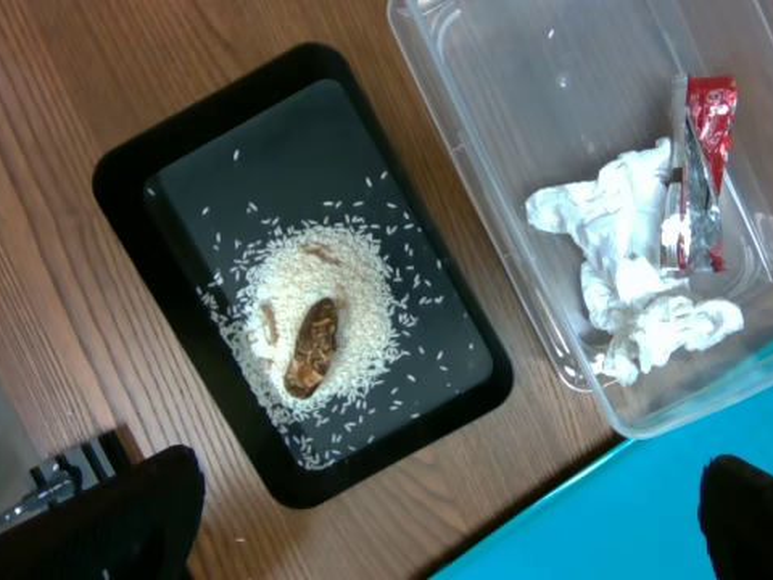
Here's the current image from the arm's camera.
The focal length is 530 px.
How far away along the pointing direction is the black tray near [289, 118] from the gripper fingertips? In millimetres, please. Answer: 313 mm
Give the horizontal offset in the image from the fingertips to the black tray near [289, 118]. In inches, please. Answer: left: 4.6 in
